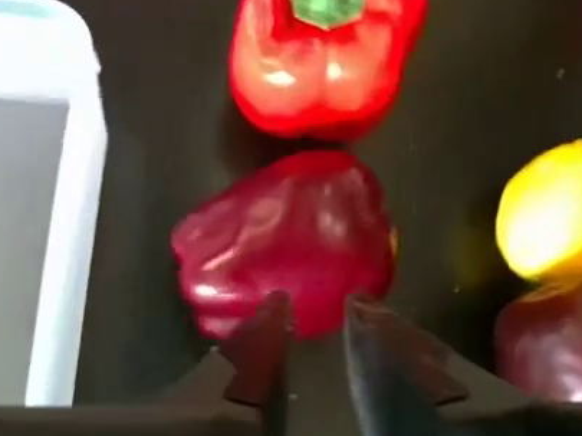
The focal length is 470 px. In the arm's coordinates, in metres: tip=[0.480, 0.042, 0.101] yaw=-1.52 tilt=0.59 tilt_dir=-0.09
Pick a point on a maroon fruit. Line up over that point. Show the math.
Maroon fruit: pixel (286, 252)
Going straight down, the gripper lands at: (284, 330)
Offset right in the image ≈ -0.004 m
Offset up in the image ≈ 0.024 m
Image right, in the arm's axes = (cos(yaw), sin(yaw)) = (cos(-1.52), sin(-1.52)) = (0.051, -0.999)
Image up, in the arm's axes = (-sin(yaw), cos(yaw)) = (0.999, 0.051)
Move = offset right × image right + offset up × image up = -0.004 × (0.051, -0.999) + 0.024 × (0.999, 0.051) = (0.024, 0.005) m
Goal = tip + move = (0.480, 0.042) + (0.024, 0.005) = (0.504, 0.047) m
Length of the move = √(0.024² + 0.005²) = 0.025 m
Lined up before the move (within 0.02 m)? 0.025 ≥ 0.02, so no
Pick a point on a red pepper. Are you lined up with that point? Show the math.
Red pepper: pixel (322, 43)
Going straight down, the gripper lands at: (284, 330)
Offset right in the image ≈ 0.009 m
Offset up in the image ≈ 0.103 m
Image right, in the arm's axes = (cos(yaw), sin(yaw)) = (cos(-1.52), sin(-1.52)) = (0.051, -0.999)
Image up, in the arm's axes = (-sin(yaw), cos(yaw)) = (0.999, 0.051)
Move = offset right × image right + offset up × image up = 0.009 × (0.051, -0.999) + 0.103 × (0.999, 0.051) = (0.103, -0.004) m
Goal = tip + move = (0.480, 0.042) + (0.103, -0.004) = (0.583, 0.038) m
Length of the move = √(0.103² + (-0.004)²) = 0.103 m
Lined up (within 0.02 m)? 0.103 ≥ 0.02, so no
